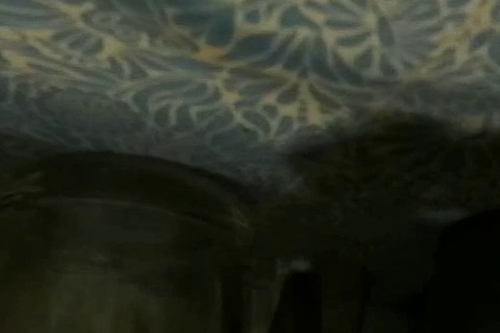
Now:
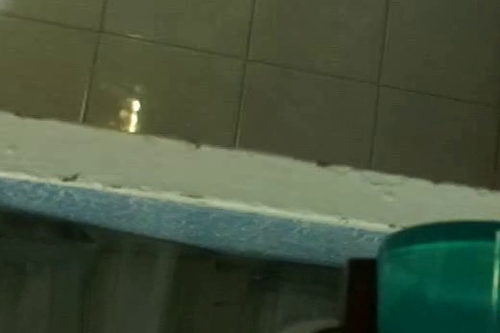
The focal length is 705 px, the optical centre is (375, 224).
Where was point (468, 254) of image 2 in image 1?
moved
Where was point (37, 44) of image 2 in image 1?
out of view
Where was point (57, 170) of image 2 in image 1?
out of view
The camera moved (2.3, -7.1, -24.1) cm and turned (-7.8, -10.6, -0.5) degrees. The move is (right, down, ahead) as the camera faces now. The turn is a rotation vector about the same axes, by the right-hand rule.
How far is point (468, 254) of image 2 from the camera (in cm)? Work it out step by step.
In image 1: it moved, so can't triangulate
Depth ≈ 15.6 cm
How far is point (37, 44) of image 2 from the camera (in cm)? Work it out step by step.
In image 1: out of view, so can't triangulate
Depth ≈ 56.4 cm
